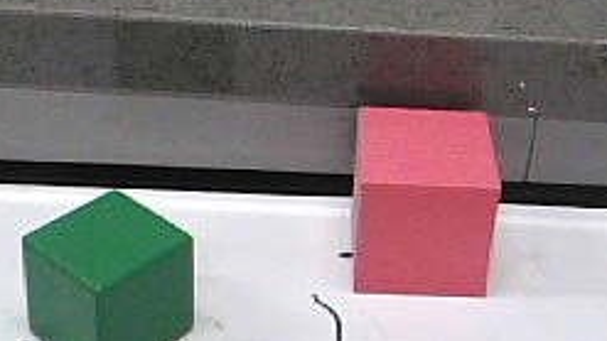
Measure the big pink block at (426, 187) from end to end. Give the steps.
True size: about 8.2 cm
Endpoints: (422, 294), (430, 110)
Size in pixels = sqrt((430 - 422)^2 + (294 - 110)^2) = 184 px
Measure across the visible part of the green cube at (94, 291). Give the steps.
True size: about 7.2 cm
Endpoints: (36, 331), (183, 233)
Size in pixels = sqrt((183 - 36)^2 + (331 - 233)^2) = 177 px
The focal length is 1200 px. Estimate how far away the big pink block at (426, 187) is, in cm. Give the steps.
Distance from the camera = focal length * true size / size in pixels = 1200 * 8.2 / 184 = 53.5 cm
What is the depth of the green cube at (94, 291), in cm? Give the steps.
Distance from the camera = focal length * true size / size in pixels = 1200 * 7.2 / 177 = 48.8 cm
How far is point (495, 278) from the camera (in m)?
0.544
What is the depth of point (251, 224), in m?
0.564
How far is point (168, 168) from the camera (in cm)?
58.9
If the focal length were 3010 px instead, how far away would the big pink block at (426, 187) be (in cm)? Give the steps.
Distance from the camera = focal length * true size / size in pixels = 3010 * 8.2 / 184 = 134.1 cm
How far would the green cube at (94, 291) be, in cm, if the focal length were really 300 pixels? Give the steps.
Distance from the camera = focal length * true size / size in pixels = 300 * 7.2 / 177 = 12.2 cm
